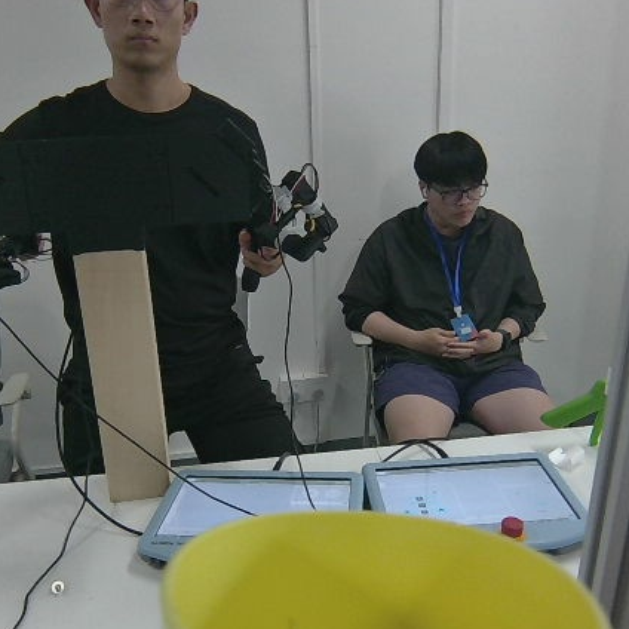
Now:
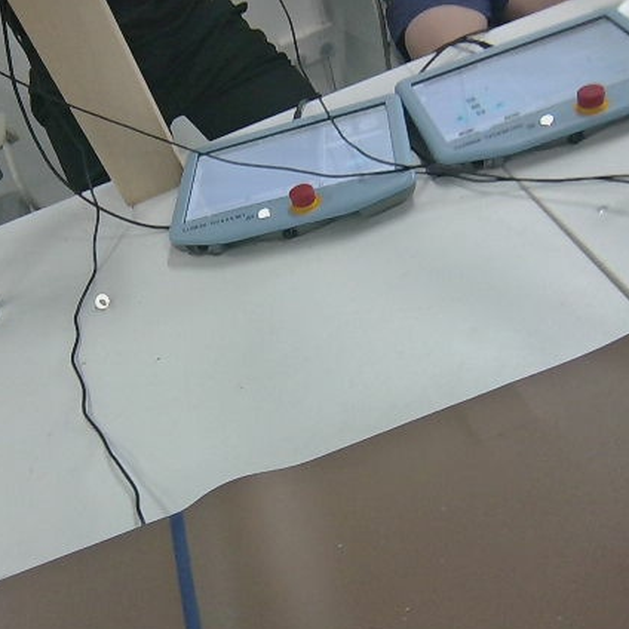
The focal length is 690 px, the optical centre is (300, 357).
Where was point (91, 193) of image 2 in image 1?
[83, 480]
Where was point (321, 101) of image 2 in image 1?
[299, 459]
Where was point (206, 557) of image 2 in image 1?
out of view
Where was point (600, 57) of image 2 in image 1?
[525, 494]
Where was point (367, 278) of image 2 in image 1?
out of view
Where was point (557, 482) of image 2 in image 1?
out of view
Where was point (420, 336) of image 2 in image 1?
out of view
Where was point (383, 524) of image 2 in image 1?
out of view
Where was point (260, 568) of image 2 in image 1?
out of view
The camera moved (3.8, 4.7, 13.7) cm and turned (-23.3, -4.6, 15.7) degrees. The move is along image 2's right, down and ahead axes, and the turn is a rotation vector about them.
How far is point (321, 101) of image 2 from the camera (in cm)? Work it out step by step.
In image 1: (299, 459)
Lens distortion: small
With the camera's turn undone = (299, 459) rotated by (23.3, 4.6, -15.7) degrees = (344, 165)
Shift in y = 165 - 101 = 64 px
Pixels from centre = 165 - 357 = -192 px
Depth = (focal length * move down - pixels from centre * move ahead) / shift = (690 * 4.7 - (-192) * 13.7) / 64 = (3243 - (-2630.4)) / 64 = 5873.4 / 64 = 91.8 cm
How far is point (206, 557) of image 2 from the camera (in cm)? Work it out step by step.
In image 1: out of view, so can't triangulate
Depth by eye ~ 44.9 cm
